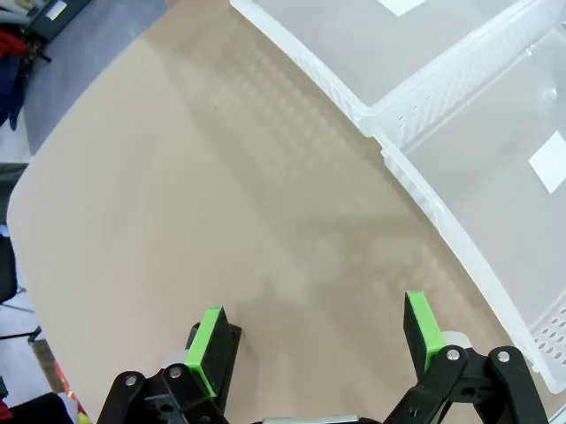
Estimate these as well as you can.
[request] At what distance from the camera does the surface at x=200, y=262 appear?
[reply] It's about 26.9 centimeters away.
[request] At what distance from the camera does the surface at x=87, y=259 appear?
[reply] It's about 30.2 centimeters away.
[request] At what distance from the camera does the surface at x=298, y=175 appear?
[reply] It's about 25.7 centimeters away.
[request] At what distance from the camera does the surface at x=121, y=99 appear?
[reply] It's about 31.3 centimeters away.
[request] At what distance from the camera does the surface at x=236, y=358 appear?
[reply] It's about 25.3 centimeters away.
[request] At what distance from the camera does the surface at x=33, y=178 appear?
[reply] It's about 34.2 centimeters away.
